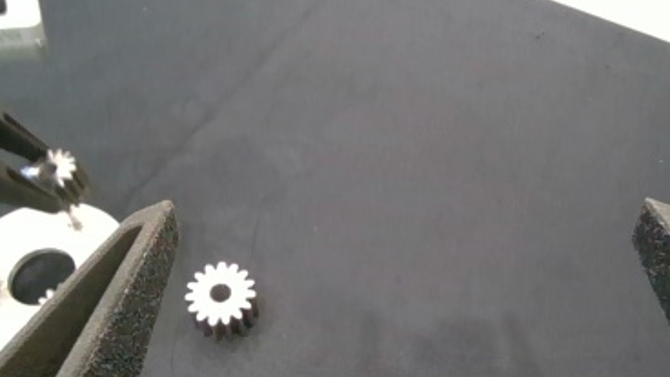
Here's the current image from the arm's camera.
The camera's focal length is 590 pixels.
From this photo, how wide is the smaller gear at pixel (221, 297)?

~48mm.

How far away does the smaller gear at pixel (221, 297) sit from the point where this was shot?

~447mm.

